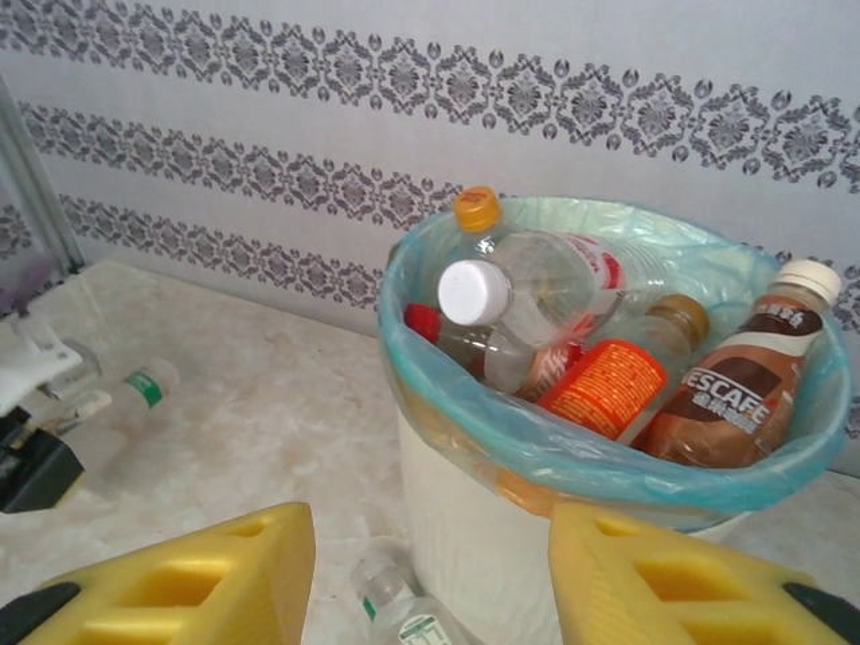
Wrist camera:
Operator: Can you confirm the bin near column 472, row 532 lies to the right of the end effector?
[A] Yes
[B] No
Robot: [A]
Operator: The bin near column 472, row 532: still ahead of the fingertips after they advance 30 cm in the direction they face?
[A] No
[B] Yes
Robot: [A]
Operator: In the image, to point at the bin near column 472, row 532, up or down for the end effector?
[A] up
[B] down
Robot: [B]
